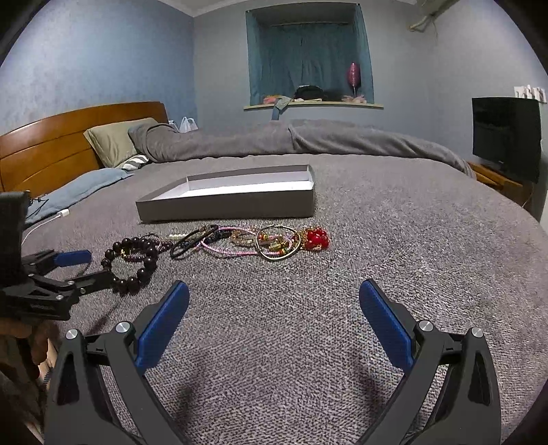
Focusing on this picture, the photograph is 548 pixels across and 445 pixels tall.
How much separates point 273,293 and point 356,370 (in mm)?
91

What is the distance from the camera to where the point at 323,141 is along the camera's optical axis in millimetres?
784

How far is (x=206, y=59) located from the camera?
1989 millimetres

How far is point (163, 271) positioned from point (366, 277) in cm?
19.5

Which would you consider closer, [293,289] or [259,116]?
[293,289]

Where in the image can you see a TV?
(503,137)

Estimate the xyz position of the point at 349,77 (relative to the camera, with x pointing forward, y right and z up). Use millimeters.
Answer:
(2175, 1048, 1966)

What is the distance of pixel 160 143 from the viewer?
112.3 centimetres

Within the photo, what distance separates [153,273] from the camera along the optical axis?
0.193 meters

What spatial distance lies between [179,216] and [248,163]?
19.17 inches

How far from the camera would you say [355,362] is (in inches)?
4.26

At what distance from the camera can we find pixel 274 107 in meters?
2.176

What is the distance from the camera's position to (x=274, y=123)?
1.330m

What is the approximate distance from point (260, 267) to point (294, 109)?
241.5cm

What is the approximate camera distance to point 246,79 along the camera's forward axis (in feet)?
6.805

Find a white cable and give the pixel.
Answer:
(48, 222)

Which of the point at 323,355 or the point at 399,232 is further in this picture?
the point at 399,232

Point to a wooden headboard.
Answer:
(51,150)

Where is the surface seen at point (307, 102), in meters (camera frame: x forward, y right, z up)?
(2.087, 0.404, 1.389)

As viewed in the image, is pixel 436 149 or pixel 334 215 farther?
pixel 436 149
